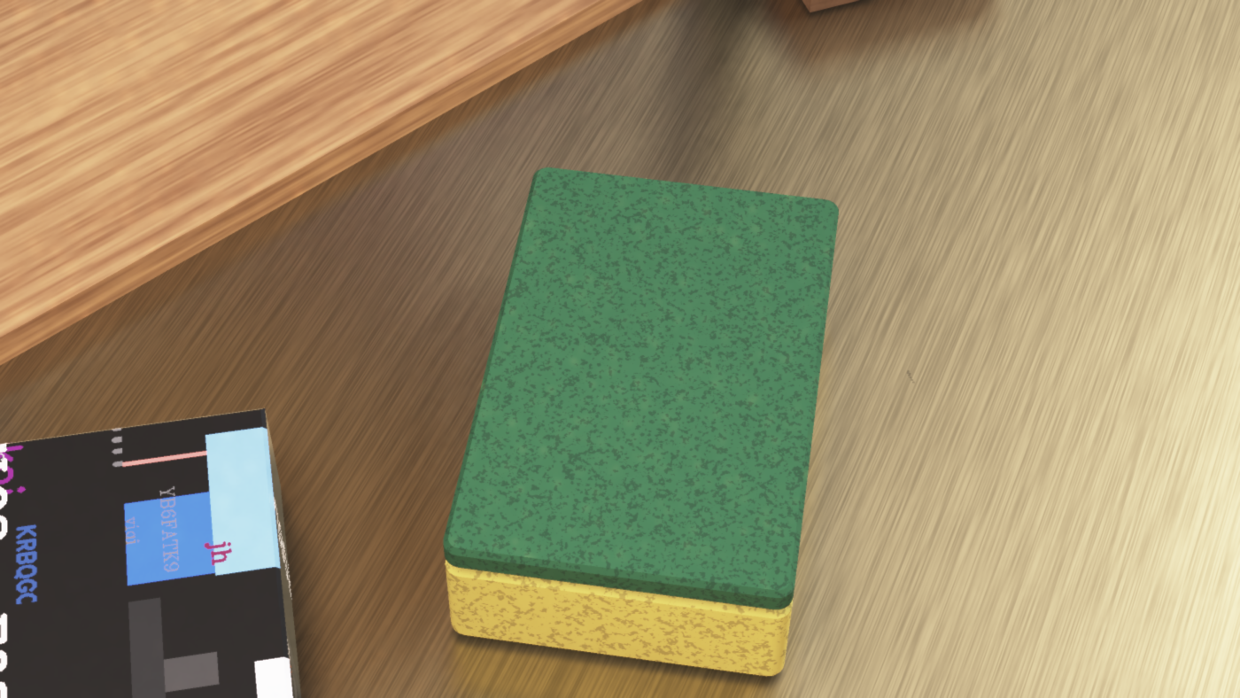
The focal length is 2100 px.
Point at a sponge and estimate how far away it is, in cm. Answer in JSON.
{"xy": [646, 423], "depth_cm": 40.4}
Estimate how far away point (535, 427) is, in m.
0.403
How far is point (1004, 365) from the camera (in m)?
0.453
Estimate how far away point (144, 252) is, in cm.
46.1
